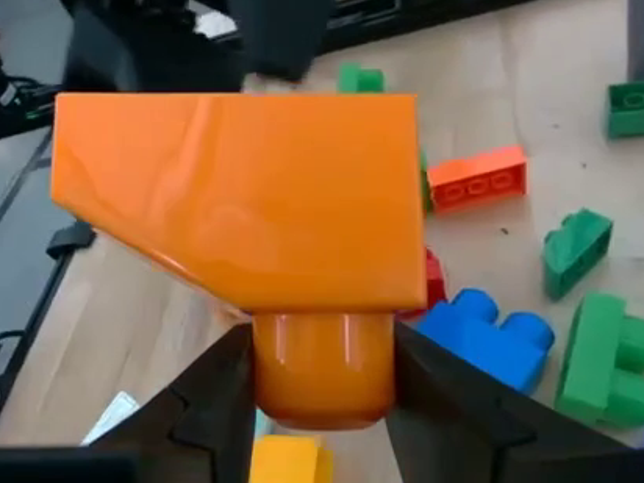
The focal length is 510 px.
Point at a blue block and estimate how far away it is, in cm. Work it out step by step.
Position in the image: (505, 349)
Edge pixels: (440, 301), (542, 362)
Apparent size = sqrt((542 - 440)^2 + (362 - 301)^2) = 119 px
Actual size ≈ 6.2 cm
Depth = focal length * actual size / apparent size = 510 * 6.2 / 119 = 26.6 cm
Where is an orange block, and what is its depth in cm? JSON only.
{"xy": [485, 177], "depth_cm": 35.3}
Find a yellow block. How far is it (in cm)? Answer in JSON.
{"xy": [289, 461], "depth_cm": 27.9}
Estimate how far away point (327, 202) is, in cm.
8.8
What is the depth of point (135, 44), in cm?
17.4
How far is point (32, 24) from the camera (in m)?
3.38
